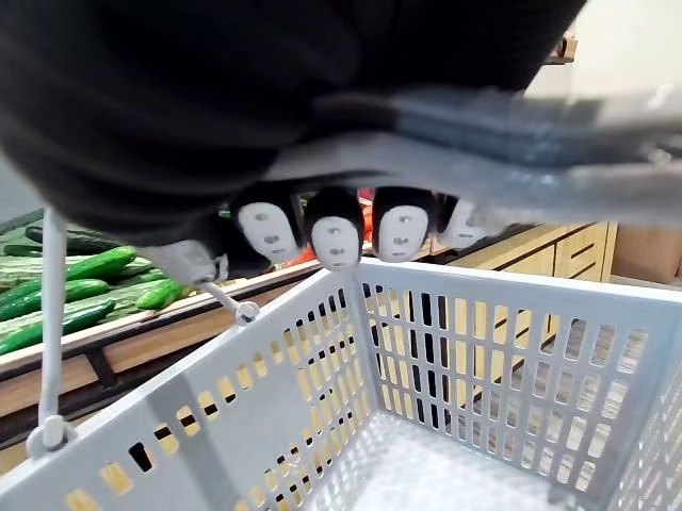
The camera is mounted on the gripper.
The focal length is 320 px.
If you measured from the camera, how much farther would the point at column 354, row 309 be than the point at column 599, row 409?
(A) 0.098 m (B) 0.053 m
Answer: A
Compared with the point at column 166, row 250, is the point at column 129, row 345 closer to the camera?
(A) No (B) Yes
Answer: A
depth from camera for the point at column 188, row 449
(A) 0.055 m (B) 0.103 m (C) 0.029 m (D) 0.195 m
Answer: D
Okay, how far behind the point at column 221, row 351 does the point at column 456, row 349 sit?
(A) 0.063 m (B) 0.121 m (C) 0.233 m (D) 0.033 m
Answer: A
